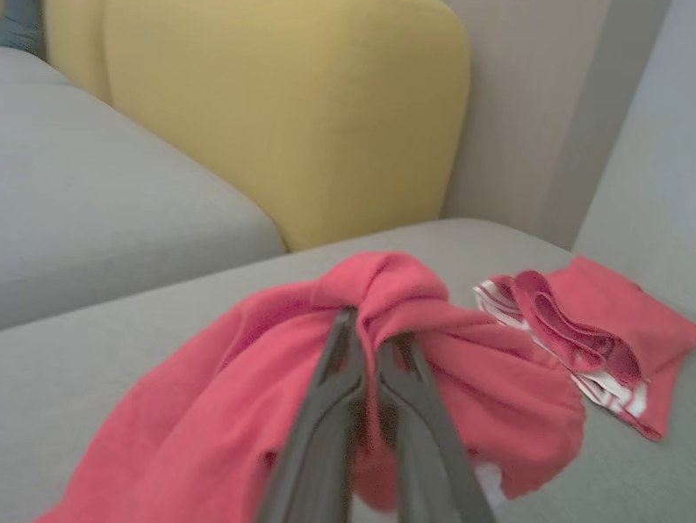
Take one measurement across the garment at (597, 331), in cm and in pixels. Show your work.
True span: about 16.9 cm
Endpoints: (515, 276), (674, 383)
Span in the image = sqrt((674 - 515)^2 + (383 - 276)^2) = 192 px
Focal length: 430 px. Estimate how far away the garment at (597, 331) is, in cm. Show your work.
Depth = focal length * true span / span in the image = 430 * 16.9 / 192 = 37.8 cm
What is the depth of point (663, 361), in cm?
38.6
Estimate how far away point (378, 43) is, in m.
0.58
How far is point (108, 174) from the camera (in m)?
0.65
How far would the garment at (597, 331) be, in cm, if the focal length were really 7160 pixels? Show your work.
Depth = focal length * true span / span in the image = 7160 * 16.9 / 192 = 630.2 cm
